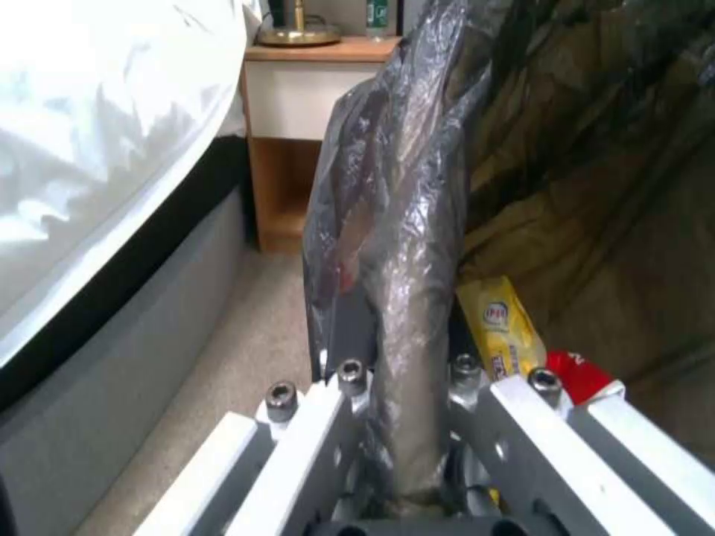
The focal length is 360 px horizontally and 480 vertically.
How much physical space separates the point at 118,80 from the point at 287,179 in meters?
0.744

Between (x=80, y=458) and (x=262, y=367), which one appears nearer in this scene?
(x=80, y=458)

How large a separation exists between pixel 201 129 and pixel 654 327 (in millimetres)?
627

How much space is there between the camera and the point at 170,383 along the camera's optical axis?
68.2 cm

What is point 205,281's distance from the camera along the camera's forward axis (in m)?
0.767

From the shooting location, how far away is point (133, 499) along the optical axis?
568mm

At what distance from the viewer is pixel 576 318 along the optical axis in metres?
0.269

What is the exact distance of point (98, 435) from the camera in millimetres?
537

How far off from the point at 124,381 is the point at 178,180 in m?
0.254

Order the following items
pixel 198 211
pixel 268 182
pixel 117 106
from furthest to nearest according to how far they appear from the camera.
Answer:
pixel 268 182
pixel 198 211
pixel 117 106

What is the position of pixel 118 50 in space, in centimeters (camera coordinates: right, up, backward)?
(-31.3, 21.8, -47.4)

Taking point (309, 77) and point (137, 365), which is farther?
point (309, 77)

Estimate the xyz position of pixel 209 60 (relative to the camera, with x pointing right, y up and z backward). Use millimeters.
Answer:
(-256, 277, -633)

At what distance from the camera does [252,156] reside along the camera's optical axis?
3.174 ft

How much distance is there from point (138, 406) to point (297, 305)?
0.393m

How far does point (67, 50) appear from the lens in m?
0.416

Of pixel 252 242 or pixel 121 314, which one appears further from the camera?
pixel 252 242

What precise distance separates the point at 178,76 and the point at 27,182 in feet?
0.858

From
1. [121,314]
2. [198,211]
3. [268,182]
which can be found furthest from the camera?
[268,182]

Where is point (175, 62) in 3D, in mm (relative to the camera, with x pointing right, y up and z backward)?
(-284, 248, -568)

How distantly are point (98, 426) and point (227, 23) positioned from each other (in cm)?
55.9

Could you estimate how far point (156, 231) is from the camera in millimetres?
630

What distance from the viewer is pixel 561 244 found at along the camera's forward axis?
0.260 m
